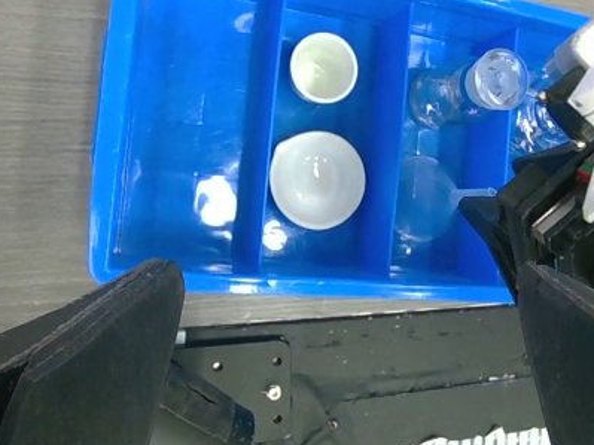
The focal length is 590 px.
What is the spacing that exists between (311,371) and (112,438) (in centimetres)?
32.0

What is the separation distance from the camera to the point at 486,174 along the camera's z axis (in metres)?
0.412

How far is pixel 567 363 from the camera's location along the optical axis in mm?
112

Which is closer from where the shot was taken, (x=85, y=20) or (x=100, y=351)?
(x=100, y=351)

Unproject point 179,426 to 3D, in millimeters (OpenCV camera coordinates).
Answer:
(-52, 91, 272)

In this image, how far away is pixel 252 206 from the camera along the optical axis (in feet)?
1.235

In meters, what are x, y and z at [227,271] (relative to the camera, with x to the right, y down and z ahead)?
(-0.041, 0.029, 0.355)

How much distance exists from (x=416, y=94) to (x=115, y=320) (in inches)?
13.52

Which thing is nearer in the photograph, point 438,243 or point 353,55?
point 353,55

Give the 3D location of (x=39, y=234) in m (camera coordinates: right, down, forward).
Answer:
(-0.158, 0.007, 0.378)

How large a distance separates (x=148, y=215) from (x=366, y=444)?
0.229 m

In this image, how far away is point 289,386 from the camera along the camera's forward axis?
41.2 centimetres

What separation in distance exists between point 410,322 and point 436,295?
0.099 metres

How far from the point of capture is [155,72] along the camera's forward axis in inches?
15.25

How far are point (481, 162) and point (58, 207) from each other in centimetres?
28.7

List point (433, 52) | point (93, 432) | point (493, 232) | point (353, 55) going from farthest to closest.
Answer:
point (433, 52) > point (353, 55) > point (493, 232) > point (93, 432)

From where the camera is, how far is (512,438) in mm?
467

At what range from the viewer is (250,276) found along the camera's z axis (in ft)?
1.069

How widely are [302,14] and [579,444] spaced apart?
0.357m

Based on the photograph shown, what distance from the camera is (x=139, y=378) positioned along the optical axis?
127mm

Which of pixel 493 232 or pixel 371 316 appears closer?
pixel 493 232

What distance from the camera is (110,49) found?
0.303 m

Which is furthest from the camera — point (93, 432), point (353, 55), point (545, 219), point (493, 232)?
point (353, 55)
